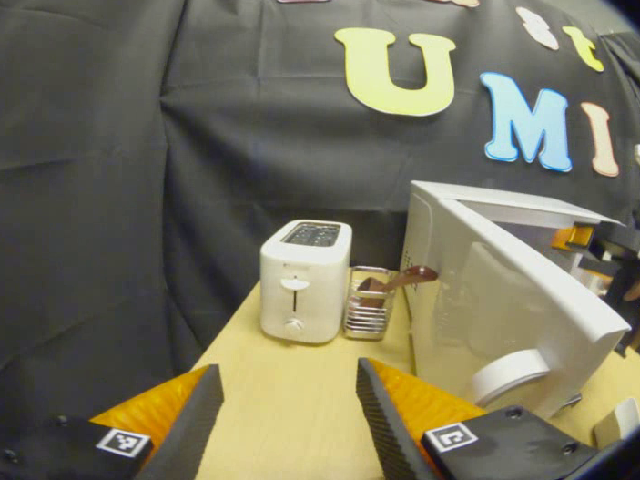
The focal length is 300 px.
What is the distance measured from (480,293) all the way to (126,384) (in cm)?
85.3

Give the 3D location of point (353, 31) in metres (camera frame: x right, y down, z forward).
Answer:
(0.130, -0.714, 0.667)

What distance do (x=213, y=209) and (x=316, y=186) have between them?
30.9 cm

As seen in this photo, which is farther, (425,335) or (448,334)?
(425,335)

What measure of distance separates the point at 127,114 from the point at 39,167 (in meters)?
0.29

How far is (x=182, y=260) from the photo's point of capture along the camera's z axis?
0.85 m

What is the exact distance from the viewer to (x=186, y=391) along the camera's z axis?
0.354ft

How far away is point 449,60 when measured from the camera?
2.186 feet

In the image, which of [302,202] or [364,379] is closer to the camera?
[364,379]

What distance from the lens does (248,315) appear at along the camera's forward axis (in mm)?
560

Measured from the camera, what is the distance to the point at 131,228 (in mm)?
622

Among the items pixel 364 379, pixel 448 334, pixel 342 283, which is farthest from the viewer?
pixel 342 283

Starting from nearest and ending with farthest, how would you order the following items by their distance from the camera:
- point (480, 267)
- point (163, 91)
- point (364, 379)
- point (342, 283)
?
point (364, 379) < point (480, 267) < point (342, 283) < point (163, 91)

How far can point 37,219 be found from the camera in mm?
363

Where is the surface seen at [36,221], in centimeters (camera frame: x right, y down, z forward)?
(-54.3, -3.9, 36.2)

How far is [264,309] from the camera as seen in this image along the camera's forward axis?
0.48 metres

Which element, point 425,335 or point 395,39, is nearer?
point 425,335

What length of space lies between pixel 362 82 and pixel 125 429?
0.88 meters

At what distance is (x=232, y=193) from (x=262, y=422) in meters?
0.67

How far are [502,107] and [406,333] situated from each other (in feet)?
2.64

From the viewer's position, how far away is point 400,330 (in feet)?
1.79

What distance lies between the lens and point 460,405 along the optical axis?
8.7cm

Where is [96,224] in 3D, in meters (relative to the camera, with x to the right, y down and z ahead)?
(-0.500, -0.039, 0.516)
